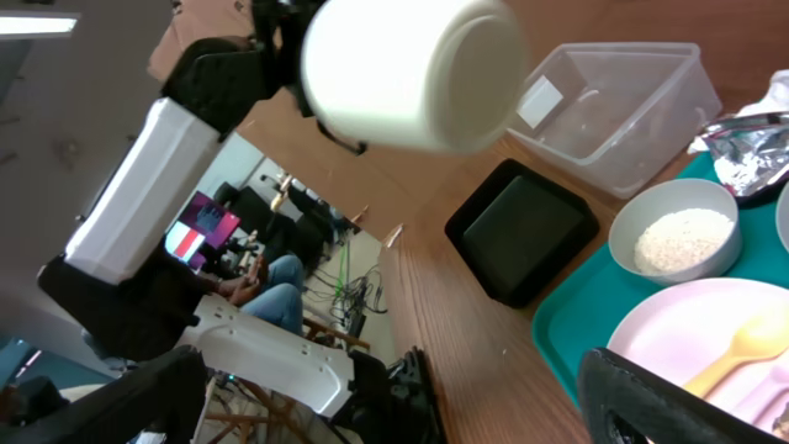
To close the sideways distance to the yellow utensil near (x=760, y=341), should the arm shift left or right as seen by the wrist camera?
right
Which side of the yellow utensil near (x=760, y=341) do I put my fingers on to slide it farther from the gripper, left or right, in the camera view?
left
